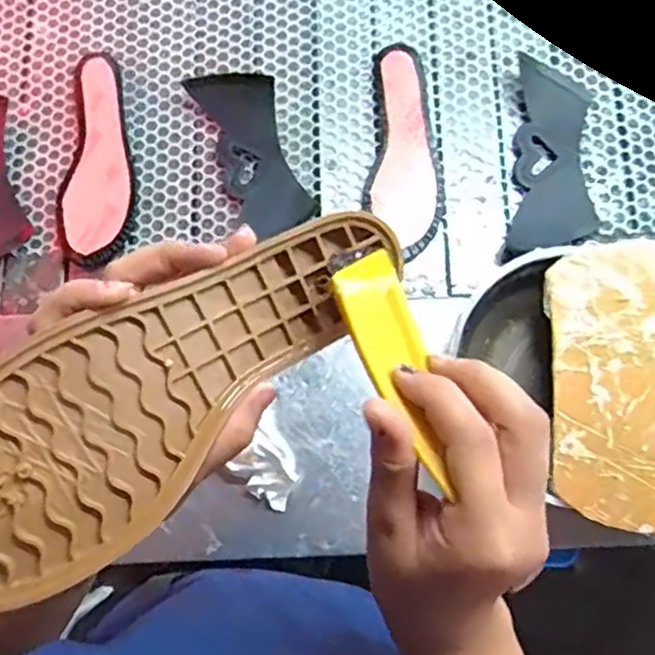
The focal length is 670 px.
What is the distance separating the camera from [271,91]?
719 millimetres

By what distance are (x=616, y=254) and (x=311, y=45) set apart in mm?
394

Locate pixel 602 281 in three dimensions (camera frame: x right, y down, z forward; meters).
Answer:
(0.241, -0.040, 0.584)

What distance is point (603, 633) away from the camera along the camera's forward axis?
1.256 m

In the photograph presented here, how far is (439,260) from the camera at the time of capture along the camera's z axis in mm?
693

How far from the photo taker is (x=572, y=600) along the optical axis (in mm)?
1327

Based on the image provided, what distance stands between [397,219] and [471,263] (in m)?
0.089

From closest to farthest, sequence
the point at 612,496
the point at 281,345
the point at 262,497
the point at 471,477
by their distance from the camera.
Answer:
the point at 471,477 < the point at 281,345 < the point at 612,496 < the point at 262,497

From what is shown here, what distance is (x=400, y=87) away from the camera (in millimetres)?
710

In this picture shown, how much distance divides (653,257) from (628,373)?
108mm

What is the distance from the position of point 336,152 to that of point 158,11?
0.875ft

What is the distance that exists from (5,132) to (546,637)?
4.281ft

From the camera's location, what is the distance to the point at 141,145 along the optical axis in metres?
0.723

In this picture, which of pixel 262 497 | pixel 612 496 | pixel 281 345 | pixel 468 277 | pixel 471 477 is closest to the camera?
pixel 471 477

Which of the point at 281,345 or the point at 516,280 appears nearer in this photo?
the point at 281,345

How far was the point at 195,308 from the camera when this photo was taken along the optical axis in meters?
0.297

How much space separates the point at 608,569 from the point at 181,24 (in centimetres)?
121.0

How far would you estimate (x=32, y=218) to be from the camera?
704 mm

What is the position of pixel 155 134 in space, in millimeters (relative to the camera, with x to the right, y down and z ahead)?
(-187, -209, 725)

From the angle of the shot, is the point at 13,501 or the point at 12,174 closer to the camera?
the point at 13,501

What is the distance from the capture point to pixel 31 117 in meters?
0.732

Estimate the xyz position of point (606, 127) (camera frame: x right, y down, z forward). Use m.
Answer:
(0.300, -0.215, 0.719)

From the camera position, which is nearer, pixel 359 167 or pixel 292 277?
pixel 292 277
